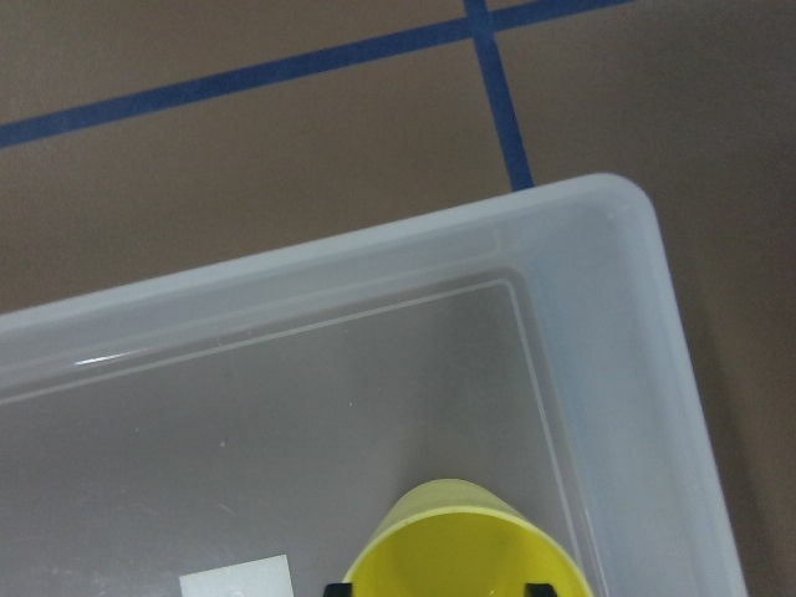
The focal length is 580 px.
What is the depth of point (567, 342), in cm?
22.8
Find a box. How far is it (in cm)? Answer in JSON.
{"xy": [622, 311], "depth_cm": 17.2}
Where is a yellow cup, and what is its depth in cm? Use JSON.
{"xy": [460, 547], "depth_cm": 23.1}
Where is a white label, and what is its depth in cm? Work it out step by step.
Pixel: (238, 578)
Edge pixels: (185, 575), (289, 575)
Size in the image = 289 − 185 = 104 px
Actual size ≈ 4.3 cm
Depth = focal length × actual size ÷ size in the image = 580 × 4.3 ÷ 104 = 24.0 cm
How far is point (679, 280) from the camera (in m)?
0.257
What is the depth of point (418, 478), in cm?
24.6
